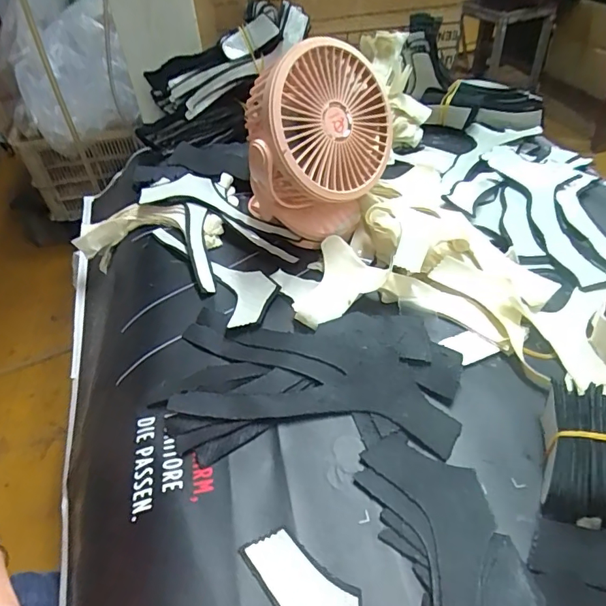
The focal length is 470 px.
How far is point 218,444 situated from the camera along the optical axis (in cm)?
30.9

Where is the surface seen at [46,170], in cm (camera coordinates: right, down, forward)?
(-77.6, -40.2, 143.8)

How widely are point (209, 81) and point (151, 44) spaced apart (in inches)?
4.57

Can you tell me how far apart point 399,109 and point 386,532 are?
47.0 centimetres

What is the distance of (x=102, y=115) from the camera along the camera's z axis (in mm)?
1385

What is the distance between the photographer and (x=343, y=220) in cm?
45.7

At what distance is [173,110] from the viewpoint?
0.614m

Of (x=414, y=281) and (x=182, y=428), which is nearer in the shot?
(x=182, y=428)

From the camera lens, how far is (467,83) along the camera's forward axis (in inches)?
24.11

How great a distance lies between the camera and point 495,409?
1.054 feet

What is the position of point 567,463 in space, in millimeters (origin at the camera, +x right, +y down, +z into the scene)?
(144, 87, 258)

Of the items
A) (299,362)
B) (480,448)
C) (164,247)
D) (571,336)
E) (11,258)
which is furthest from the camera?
(11,258)

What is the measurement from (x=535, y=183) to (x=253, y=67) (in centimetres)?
35.3

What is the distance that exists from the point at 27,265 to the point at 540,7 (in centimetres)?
199.2

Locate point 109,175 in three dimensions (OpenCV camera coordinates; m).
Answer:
(-0.577, -0.378, 1.415)

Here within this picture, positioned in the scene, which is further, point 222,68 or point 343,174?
point 222,68

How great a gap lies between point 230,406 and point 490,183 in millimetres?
354

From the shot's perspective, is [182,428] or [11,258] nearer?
[182,428]

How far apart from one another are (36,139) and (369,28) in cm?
114.7

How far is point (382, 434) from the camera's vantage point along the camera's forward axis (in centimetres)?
30.7

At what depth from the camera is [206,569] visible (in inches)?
10.01

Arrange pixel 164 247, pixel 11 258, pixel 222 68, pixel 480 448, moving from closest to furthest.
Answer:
1. pixel 480 448
2. pixel 164 247
3. pixel 222 68
4. pixel 11 258

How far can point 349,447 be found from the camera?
30.2 centimetres
